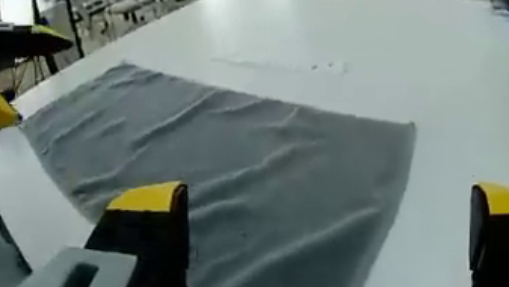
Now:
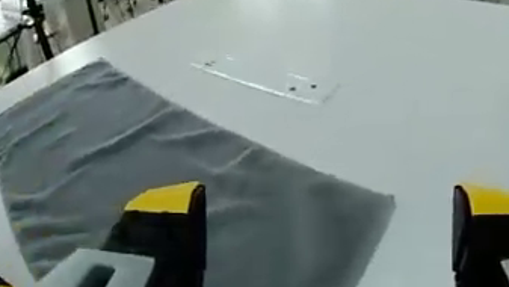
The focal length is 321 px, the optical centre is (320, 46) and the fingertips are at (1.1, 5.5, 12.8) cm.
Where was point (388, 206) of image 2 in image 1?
[412, 130]
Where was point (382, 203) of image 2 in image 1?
[407, 129]
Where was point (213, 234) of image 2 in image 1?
[285, 172]
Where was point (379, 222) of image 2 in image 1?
[409, 142]
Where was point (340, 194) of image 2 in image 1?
[377, 128]
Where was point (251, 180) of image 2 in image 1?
[308, 128]
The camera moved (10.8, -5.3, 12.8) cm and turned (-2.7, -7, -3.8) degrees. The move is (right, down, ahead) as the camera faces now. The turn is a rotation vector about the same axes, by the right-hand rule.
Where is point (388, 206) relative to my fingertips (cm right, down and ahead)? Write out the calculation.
Same point in image 1: (412, 130)
Lens distortion: too large to triangulate
Estimated depth ≈ 29.5 cm
Right of the camera ≈ 7.0 cm
Down from the camera ≈ 16.4 cm
Offset = (right, down, depth) - fingertips = (7.0, 16.4, 29.5) - (1.1, 5.5, 12.8) = (5.9, 10.9, 16.7) cm
Between the fingers? no
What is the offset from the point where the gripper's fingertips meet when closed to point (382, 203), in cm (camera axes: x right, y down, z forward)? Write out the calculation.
Same point in image 1: (407, 129)
Lens distortion: too large to triangulate
Estimated depth ≈ 29.9 cm
Right of the camera ≈ 6.4 cm
Down from the camera ≈ 16.2 cm
Offset = (right, down, depth) - fingertips = (6.4, 16.2, 29.9) - (1.1, 5.5, 12.8) = (5.3, 10.7, 17.1) cm
Between the fingers? no
